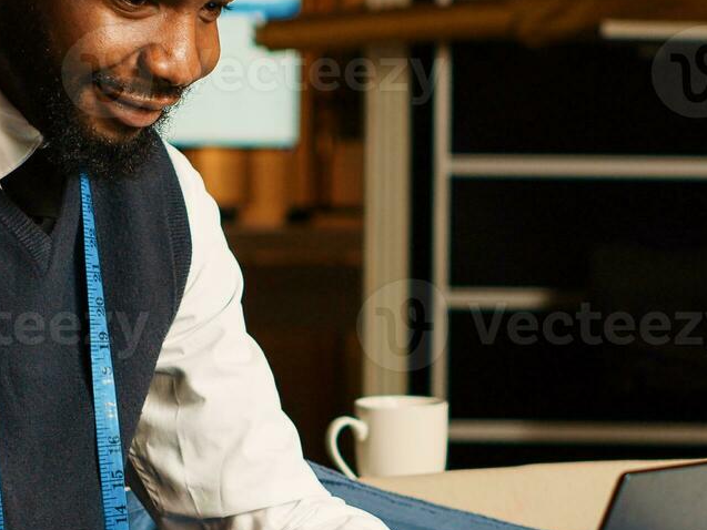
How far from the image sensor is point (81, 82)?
55.9 inches

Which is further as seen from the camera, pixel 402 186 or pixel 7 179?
pixel 402 186

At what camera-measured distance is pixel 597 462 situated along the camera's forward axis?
2.12m

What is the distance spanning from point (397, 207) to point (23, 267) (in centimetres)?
250

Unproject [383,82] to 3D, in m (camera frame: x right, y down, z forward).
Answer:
(0.07, -0.40, 3.90)

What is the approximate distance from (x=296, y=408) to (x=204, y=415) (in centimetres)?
447

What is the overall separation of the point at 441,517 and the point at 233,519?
0.93ft

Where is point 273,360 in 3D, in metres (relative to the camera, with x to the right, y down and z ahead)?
(-0.28, 0.34, 6.12)

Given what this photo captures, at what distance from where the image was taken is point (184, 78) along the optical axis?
143cm

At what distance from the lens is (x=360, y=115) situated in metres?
6.10

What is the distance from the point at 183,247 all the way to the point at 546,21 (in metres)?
2.13

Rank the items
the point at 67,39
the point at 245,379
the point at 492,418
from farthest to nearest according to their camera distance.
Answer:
the point at 492,418
the point at 245,379
the point at 67,39

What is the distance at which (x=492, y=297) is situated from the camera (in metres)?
3.87

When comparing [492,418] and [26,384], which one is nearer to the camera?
[26,384]

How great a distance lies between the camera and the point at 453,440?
12.8 ft

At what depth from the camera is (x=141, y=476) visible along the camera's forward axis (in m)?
1.67

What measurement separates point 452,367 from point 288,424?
2213 millimetres

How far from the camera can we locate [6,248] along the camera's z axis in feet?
4.76

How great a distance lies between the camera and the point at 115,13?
1402mm

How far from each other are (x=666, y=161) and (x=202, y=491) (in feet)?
7.95

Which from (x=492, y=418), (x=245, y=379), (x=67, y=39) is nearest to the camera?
(x=67, y=39)

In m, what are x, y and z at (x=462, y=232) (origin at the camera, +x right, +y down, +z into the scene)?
(0.24, -0.07, 3.90)

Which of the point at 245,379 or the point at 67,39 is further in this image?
the point at 245,379
